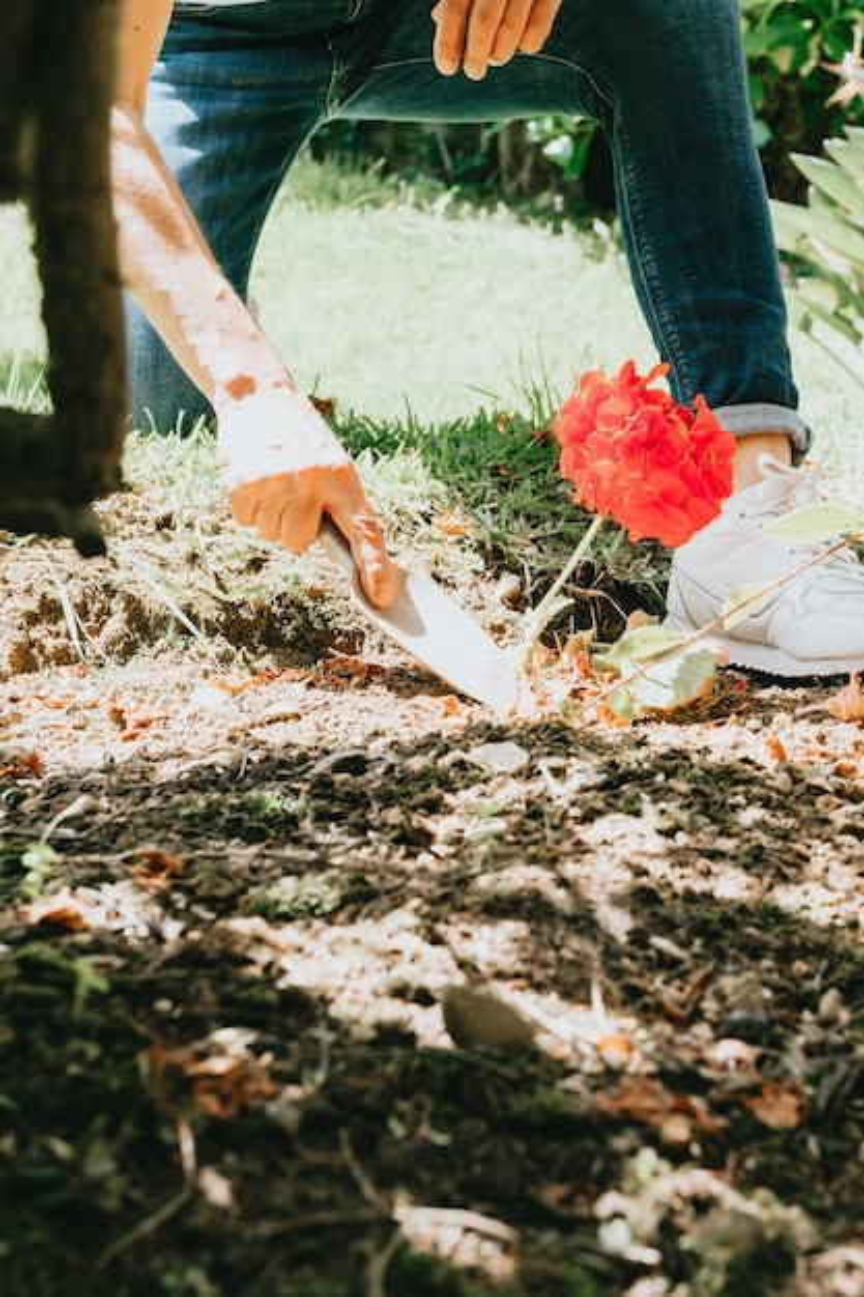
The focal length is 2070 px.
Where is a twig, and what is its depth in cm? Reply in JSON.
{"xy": [168, 1204], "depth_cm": 83.7}
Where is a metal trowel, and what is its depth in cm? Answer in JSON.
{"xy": [434, 630], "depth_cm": 133.0}
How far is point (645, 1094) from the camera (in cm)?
90.3
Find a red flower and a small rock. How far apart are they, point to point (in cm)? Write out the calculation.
Red flower: pixel (645, 454), depth ≈ 122.5 cm
Small rock: pixel (483, 1020), depth ≈ 92.1 cm
Gap across the image ≈ 29.8 cm
Depth gap = 122.5 − 92.1 = 30.4 cm
Straight-line distance = √(gap across the image² + depth gap²) = √(29.8² + 30.4²) = 42.6 cm
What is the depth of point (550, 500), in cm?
158.0
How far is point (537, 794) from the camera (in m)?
1.127
